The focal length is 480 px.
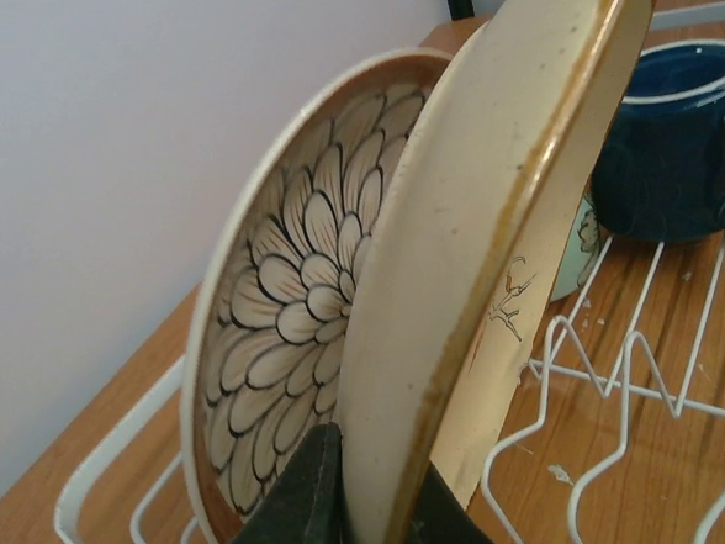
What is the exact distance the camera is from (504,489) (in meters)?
0.242

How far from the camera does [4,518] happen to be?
35.7 cm

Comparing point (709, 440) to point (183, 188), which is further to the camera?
point (183, 188)

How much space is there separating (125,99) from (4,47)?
93mm

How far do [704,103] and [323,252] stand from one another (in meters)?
0.203

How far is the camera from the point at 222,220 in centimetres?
52.6

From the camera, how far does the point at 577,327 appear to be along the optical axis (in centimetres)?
29.5

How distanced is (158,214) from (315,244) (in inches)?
13.44

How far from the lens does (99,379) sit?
0.440 m

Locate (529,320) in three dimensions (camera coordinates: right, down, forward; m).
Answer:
(0.072, 0.021, 0.208)

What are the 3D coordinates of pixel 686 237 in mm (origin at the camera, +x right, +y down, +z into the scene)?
(189, -20, 284)

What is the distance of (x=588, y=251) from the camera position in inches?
11.46

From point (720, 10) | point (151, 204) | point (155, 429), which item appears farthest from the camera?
point (720, 10)

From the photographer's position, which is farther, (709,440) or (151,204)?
(151,204)

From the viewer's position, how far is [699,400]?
0.240 m

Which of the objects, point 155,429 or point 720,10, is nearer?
point 155,429

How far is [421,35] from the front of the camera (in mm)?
774

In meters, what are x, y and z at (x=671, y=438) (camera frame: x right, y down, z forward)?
(0.149, 0.080, 0.233)

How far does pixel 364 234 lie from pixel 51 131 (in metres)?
0.328

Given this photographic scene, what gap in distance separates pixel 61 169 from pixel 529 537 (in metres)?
0.426

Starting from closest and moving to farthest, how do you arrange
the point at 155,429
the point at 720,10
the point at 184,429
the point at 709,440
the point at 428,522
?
1. the point at 428,522
2. the point at 184,429
3. the point at 709,440
4. the point at 155,429
5. the point at 720,10

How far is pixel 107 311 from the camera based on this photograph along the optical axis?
43.9 cm

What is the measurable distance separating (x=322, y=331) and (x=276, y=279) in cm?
3.7
